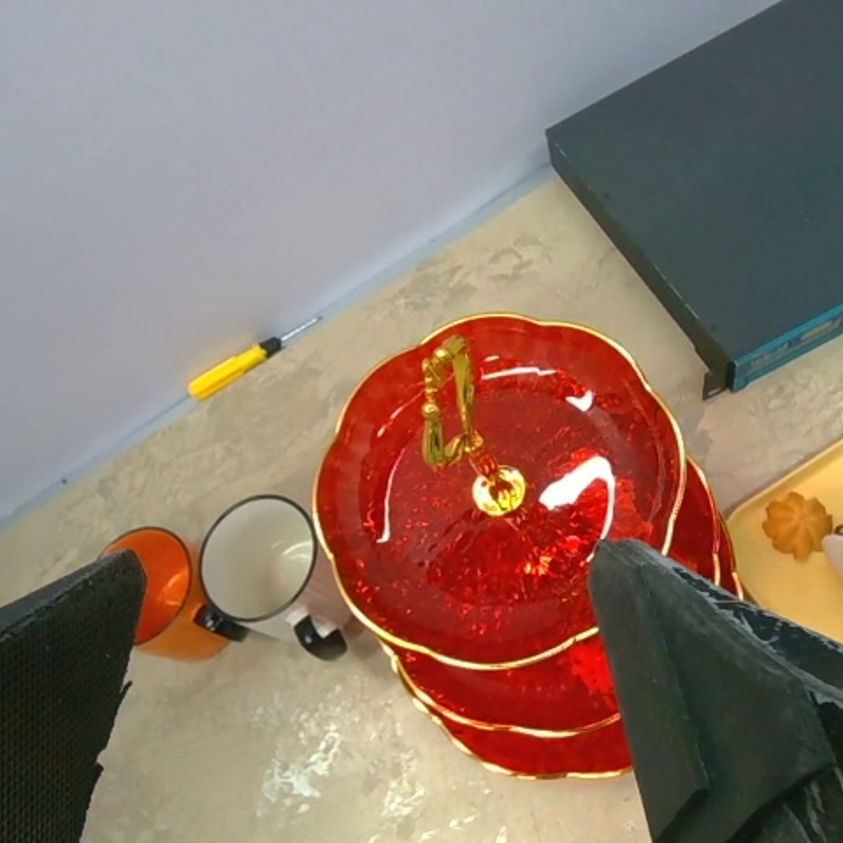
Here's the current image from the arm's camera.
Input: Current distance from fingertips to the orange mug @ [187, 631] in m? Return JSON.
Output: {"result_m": 0.433}
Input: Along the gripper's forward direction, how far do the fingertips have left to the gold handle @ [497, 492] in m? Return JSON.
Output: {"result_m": 0.122}
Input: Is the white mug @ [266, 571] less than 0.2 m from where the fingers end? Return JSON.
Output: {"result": false}
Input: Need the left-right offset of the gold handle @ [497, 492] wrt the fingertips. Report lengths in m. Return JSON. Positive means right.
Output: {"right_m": 0.043}
